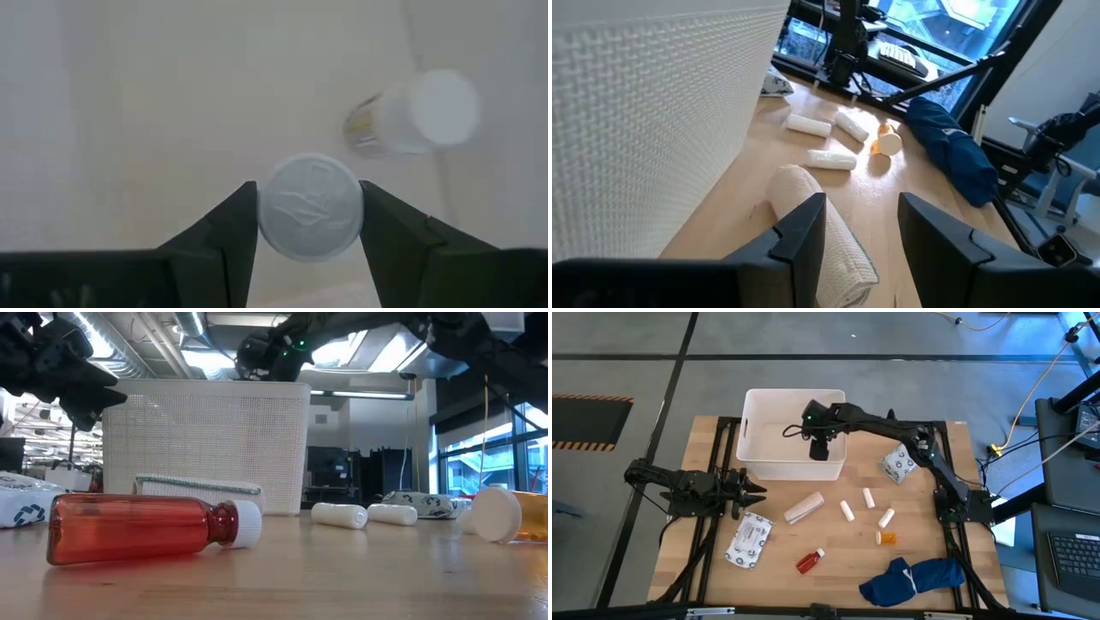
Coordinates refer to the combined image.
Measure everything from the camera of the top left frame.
Prompt: How far apart, point to point, are the round white cap @ column 309, row 206 and the white-capped vial @ column 411, row 113, in cm?
Response: 11.1

Prompt: For my lab report, what is the width of the round white cap @ column 309, row 206, in cm?
Response: 3.5

